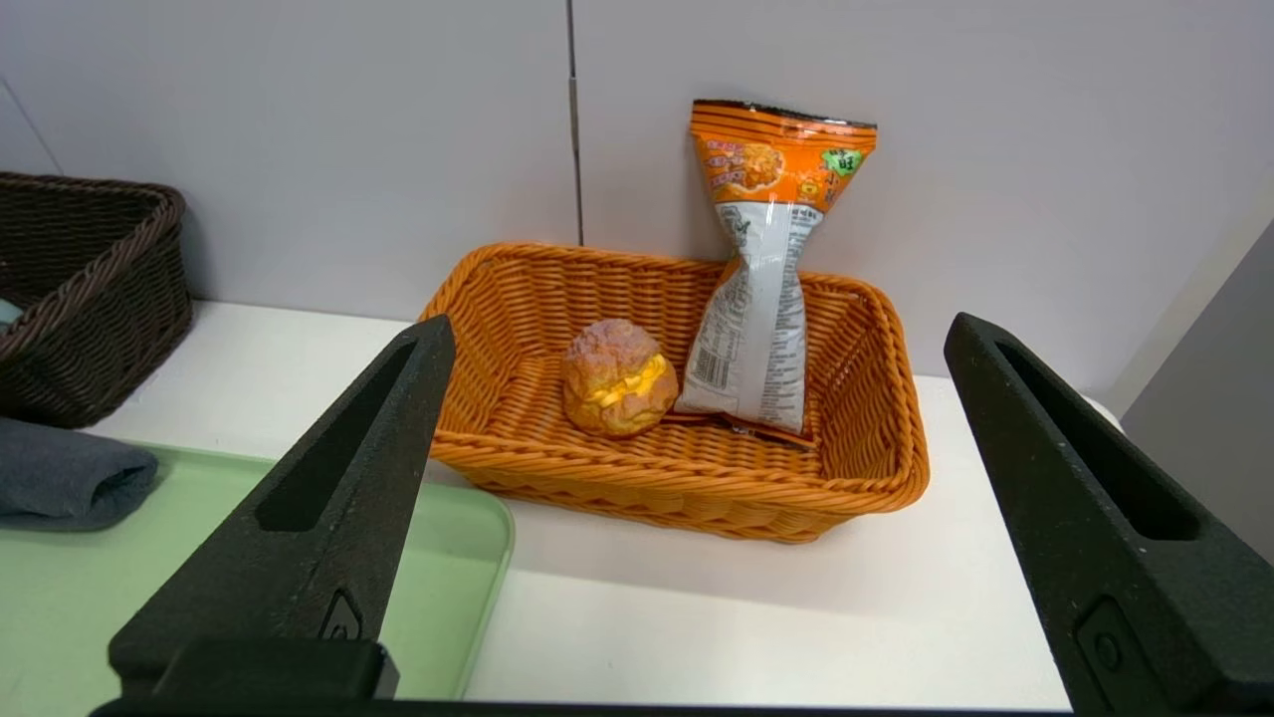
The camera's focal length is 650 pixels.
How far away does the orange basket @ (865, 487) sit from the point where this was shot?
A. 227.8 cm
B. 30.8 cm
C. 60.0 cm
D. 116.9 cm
B. 30.8 cm
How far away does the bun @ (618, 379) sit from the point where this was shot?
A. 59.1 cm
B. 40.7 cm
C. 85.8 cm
B. 40.7 cm
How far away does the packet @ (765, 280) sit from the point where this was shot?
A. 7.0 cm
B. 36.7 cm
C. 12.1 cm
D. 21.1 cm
B. 36.7 cm
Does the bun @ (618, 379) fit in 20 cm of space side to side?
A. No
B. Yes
B. Yes
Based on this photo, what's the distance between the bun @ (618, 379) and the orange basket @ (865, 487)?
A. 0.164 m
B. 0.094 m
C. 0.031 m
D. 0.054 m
A. 0.164 m
